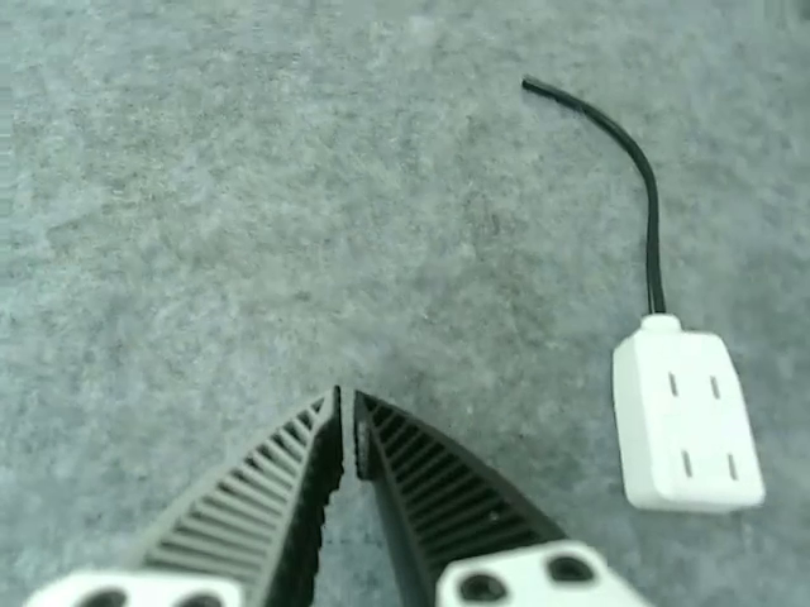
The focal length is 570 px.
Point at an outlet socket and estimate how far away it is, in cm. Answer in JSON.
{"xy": [686, 424], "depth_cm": 15.1}
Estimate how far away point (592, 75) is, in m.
0.239
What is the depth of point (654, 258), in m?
0.192
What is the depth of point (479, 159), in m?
0.216
